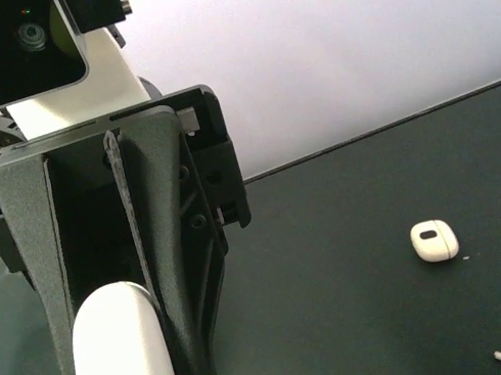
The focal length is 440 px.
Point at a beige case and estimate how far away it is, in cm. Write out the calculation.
Pixel: (435, 239)
Opposite edges: (412, 247), (455, 236)
Size in the image = √((455 - 412)² + (247 - 236)²) = 44 px
True size ≈ 4.8 cm
Depth = focal length × true size / size in the image = 440 × 4.8 / 44 = 48.0 cm
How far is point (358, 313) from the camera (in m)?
0.485
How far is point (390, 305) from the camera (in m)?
0.481
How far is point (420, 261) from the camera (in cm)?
51.0
